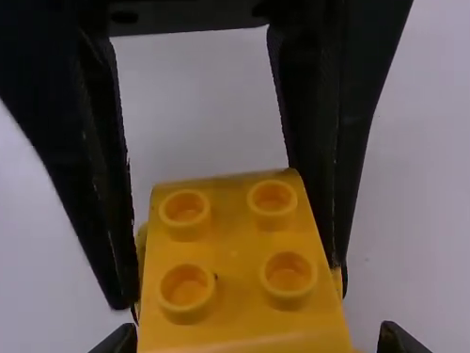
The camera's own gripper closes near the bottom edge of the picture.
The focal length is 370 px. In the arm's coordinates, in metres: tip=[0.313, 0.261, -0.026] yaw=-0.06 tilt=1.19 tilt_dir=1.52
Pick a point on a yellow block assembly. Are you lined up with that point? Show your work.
Yellow block assembly: pixel (244, 349)
Spot straight below the gripper: (262, 345)
Gap right in the image ≈ -0.002 m
Gap up in the image ≈ -0.013 m
Image right, in the arm's axes = (cos(yaw), sin(yaw)) = (cos(-0.06), sin(-0.06)) = (0.998, -0.060)
Image up, in the arm's axes = (-sin(yaw), cos(yaw)) = (0.060, 0.998)
Move = gap right * image right + gap up * image up = -0.002 * (0.998, -0.060) + (-0.013) * (0.060, 0.998) = (-0.003, -0.013) m
New position = tip + move = (0.313, 0.261) + (-0.003, -0.013) = (0.310, 0.248) m
Length of the move = sqrt((-0.003)^2 + (-0.013)^2) = 0.013 m
Lined up (within 0.02 m)? 0.013 < 0.02, so yes
